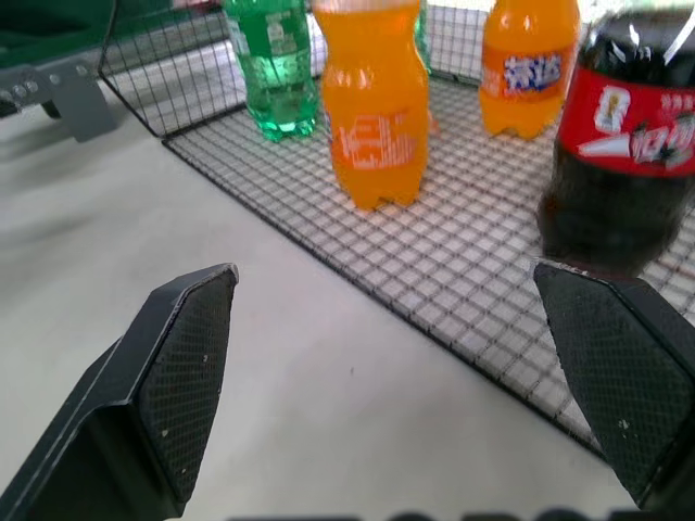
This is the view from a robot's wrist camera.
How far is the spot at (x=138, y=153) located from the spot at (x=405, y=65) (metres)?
0.246 m

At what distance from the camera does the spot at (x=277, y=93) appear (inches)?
13.3 in

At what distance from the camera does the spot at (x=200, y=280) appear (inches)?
3.3 in

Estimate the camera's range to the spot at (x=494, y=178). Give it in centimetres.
27.8 cm

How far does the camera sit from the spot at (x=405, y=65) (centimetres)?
22.6 cm

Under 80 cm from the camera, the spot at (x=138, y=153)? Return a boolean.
true

